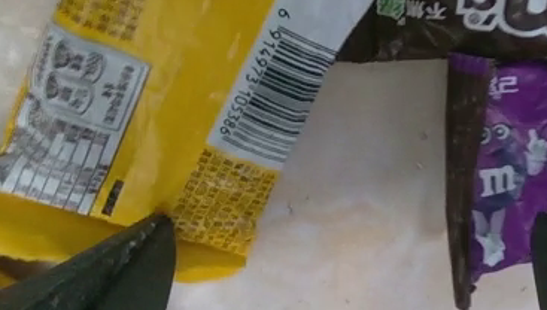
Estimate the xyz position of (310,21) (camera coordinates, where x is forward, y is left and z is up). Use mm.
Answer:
(126, -8, 26)

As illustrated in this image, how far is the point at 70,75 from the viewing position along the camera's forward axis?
0.446 feet

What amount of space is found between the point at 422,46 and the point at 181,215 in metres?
0.07

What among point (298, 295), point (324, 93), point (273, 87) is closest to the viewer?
point (273, 87)

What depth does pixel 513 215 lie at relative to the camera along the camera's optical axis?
0.514ft

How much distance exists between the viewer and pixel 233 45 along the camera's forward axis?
129 mm

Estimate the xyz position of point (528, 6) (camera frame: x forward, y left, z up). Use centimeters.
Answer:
(13.5, -5.6, 3.3)

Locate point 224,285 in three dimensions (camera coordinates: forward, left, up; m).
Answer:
(0.177, 0.012, -0.035)

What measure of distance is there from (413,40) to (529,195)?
5.0 cm

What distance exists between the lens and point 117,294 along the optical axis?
4.64 inches

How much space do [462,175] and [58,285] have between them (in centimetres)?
9.1

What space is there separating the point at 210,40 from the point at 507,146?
7.5 centimetres

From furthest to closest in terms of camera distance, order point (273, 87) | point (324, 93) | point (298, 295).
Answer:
point (298, 295), point (324, 93), point (273, 87)

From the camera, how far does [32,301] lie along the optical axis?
98 millimetres

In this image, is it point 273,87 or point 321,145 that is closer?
point 273,87

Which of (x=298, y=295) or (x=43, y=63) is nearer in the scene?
(x=43, y=63)

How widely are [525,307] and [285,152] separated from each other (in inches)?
4.11

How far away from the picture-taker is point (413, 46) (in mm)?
146

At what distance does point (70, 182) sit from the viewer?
0.14m

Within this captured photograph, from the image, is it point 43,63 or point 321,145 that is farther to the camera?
point 321,145

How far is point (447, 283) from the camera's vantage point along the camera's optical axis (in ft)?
0.60

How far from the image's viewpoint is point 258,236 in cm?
17.2

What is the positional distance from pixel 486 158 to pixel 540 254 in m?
0.03
